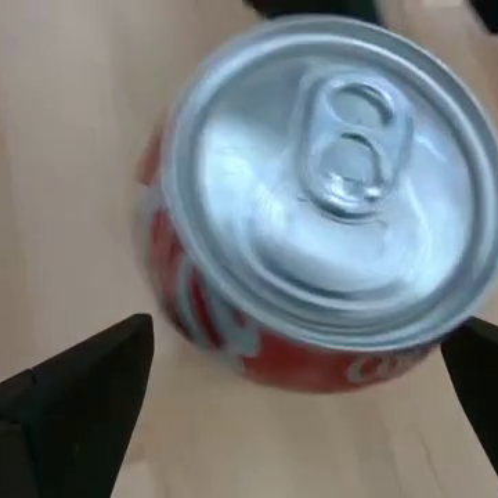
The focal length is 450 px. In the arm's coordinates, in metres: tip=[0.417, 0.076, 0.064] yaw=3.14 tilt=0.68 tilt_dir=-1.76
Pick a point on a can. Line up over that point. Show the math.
Can: at (327, 219)
Going straight down, the gripper lands at: (306, 328)
Gap right in the image ≈ -0.002 m
Gap up in the image ≈ 0.018 m
Image right, in the arm's axes = (cos(yaw), sin(yaw)) = (cos(3.14), sin(3.14)) = (-1.000, 0.002)
Image up, in the arm's axes = (-sin(yaw), cos(yaw)) = (-0.002, -1.000)
Move = gap right × image right + gap up × image up = -0.002 × (-1.000, 0.002) + 0.018 × (-0.002, -1.000) = (0.002, -0.018) m
Goal = tip + move = (0.417, 0.076) + (0.002, -0.018) = (0.419, 0.058) m
Length of the move = √(0.002² + (-0.018)²) = 0.018 m
Lined up before the move (within 0.02 m)? 0.018 < 0.02, so yes
